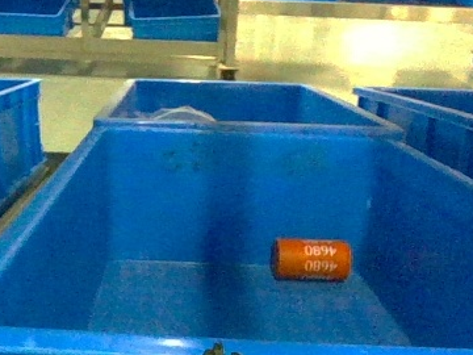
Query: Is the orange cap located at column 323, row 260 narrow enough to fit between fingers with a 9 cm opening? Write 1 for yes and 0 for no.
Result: 1
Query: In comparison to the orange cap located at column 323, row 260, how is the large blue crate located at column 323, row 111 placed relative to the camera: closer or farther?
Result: farther
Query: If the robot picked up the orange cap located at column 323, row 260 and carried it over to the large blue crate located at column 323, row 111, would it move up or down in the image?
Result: up
